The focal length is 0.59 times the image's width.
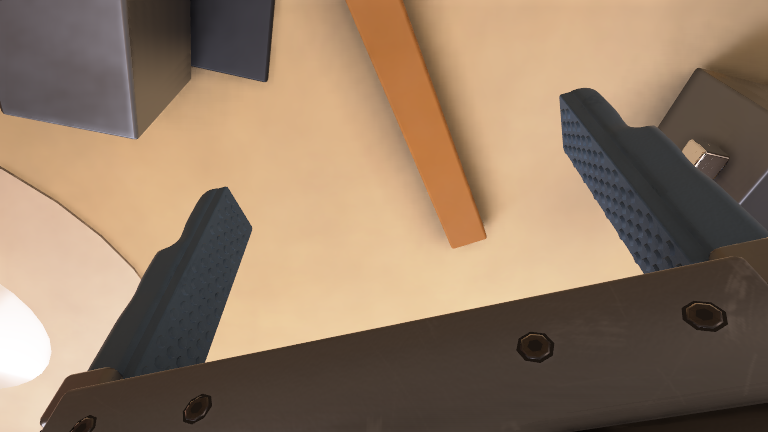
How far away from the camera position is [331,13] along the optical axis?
263 mm

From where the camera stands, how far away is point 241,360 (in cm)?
7.4

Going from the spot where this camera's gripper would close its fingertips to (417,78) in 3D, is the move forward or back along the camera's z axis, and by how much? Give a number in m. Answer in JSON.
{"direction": "forward", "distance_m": 0.116}

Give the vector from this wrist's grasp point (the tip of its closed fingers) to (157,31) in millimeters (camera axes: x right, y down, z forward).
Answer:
(-110, -71, 64)

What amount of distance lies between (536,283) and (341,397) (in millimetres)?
363

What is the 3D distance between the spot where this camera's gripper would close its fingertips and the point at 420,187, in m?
0.18

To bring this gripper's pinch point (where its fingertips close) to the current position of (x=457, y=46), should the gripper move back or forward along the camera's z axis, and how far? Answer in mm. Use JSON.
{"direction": "forward", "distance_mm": 121}

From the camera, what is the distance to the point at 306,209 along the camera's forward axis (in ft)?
1.14

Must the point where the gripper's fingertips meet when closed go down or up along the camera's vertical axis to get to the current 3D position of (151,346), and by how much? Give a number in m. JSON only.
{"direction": "down", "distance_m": 0.046}

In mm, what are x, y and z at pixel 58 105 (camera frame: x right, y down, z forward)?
(-147, -50, 207)

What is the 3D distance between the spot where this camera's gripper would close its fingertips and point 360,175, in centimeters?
17.7

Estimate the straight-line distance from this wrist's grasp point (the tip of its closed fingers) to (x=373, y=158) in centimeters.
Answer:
16.9

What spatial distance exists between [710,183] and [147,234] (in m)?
0.37

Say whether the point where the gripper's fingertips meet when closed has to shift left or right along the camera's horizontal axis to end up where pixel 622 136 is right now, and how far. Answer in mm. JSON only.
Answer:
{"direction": "right", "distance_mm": 55}

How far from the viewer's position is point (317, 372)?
0.223ft

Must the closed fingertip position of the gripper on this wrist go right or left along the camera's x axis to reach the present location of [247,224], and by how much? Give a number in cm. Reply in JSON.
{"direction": "left", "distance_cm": 5.1}

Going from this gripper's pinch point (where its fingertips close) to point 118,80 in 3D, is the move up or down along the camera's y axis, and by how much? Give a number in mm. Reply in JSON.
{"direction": "up", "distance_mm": 43}

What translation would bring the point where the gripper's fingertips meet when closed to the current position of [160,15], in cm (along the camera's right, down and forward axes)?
(-10.8, -7.9, 6.4)

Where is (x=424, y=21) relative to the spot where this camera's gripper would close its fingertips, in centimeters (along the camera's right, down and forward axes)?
(2.1, -9.7, 11.2)

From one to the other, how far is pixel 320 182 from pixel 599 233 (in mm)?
223
